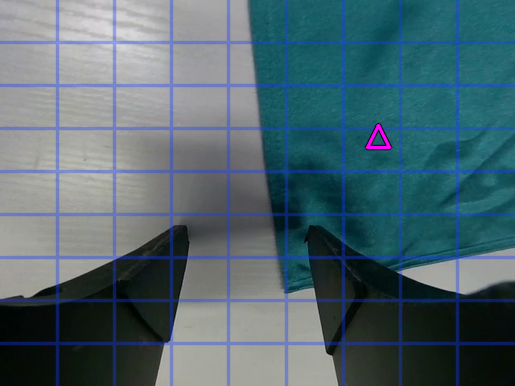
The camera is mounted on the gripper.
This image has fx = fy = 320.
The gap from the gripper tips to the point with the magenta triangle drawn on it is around 7.6 cm.
